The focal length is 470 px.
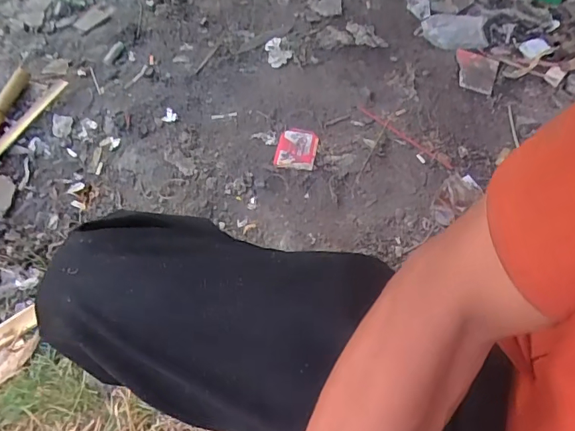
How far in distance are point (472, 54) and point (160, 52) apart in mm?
762

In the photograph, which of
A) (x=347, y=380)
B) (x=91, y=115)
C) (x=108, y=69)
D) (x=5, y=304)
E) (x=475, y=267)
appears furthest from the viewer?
(x=108, y=69)

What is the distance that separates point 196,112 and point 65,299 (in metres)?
0.725

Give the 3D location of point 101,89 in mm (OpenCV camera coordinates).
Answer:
(-428, -289, 1102)

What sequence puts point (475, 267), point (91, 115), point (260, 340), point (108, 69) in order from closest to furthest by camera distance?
1. point (475, 267)
2. point (260, 340)
3. point (91, 115)
4. point (108, 69)

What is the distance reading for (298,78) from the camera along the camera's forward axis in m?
1.069

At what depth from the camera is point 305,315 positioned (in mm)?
339

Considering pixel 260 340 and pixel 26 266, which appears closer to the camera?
pixel 260 340

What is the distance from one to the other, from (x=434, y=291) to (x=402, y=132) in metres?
0.763

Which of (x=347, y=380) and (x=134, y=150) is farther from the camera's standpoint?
(x=134, y=150)

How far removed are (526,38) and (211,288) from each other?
1119 mm

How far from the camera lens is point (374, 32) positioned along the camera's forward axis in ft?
3.752

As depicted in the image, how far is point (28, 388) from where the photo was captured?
0.670 m

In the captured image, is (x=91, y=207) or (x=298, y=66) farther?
(x=298, y=66)

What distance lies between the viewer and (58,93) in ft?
3.548

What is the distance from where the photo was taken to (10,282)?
2.595 ft

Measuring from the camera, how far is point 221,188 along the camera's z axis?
886 mm

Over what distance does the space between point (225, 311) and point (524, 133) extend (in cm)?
85.5

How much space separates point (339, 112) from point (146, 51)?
547 millimetres

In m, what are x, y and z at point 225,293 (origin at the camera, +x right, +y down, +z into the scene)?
(-0.045, 0.057, 0.346)

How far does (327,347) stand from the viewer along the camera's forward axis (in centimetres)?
34.7

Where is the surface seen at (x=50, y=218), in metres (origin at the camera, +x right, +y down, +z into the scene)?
(-0.431, 0.005, 0.877)

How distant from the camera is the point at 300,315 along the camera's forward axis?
13.36 inches
